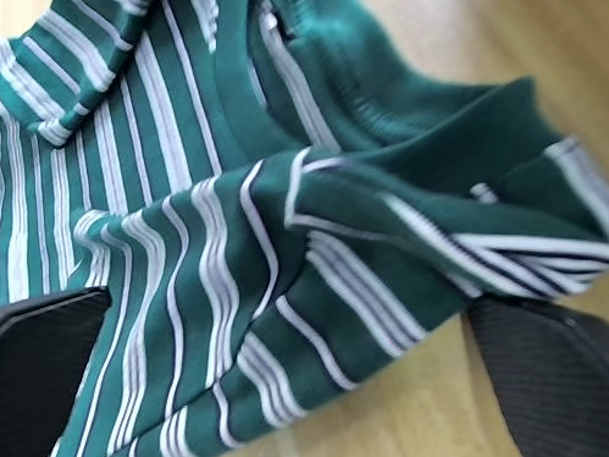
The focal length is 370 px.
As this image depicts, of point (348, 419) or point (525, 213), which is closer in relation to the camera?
point (525, 213)

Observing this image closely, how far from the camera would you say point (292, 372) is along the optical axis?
0.348ft

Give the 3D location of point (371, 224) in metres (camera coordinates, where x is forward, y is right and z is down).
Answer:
(0.083, 0.015, -0.001)

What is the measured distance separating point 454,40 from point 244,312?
102 millimetres

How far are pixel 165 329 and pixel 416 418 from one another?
0.260 ft

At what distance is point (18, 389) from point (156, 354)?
0.198 feet

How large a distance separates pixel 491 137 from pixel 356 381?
0.070 m

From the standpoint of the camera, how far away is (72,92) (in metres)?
0.200

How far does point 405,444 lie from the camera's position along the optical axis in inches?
3.97

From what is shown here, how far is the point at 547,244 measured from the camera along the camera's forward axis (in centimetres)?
7.4

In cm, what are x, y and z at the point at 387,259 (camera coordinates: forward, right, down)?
(9.1, 2.0, 0.8)

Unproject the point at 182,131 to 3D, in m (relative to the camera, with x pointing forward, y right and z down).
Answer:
(0.162, -0.054, -0.042)

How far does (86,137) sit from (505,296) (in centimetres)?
20.6

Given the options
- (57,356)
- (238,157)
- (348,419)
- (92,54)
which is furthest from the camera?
(92,54)

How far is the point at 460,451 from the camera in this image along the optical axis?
0.096 m

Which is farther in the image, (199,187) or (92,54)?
(92,54)

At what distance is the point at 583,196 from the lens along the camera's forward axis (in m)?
0.077

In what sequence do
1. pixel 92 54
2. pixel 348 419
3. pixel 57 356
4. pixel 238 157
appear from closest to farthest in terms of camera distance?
pixel 57 356, pixel 348 419, pixel 238 157, pixel 92 54

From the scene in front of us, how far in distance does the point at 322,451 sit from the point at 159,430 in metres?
0.058

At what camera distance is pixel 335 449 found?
0.107 metres

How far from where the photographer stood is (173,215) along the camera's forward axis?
11.8cm

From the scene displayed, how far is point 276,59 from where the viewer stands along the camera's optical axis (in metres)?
0.138

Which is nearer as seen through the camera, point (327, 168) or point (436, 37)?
point (327, 168)
